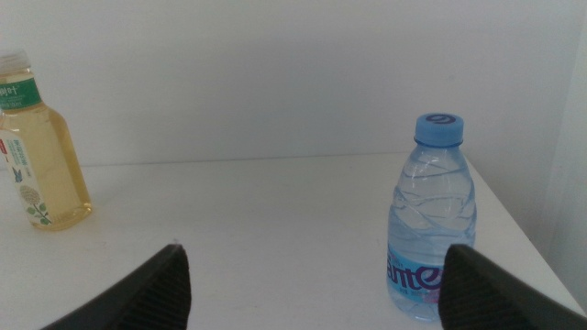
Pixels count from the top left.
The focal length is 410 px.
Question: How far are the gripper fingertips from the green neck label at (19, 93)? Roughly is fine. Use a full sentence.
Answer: The gap between the jaw tips and the green neck label at (19, 93) is about 45 cm.

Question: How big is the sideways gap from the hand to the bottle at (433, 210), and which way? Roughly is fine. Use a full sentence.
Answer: The lateral move that lines the hand up with the bottle at (433, 210) is 9 cm right.

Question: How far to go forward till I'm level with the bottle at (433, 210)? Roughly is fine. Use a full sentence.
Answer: In the gripper's forward direction, the gap from the tips to the bottle at (433, 210) measures 16 cm.

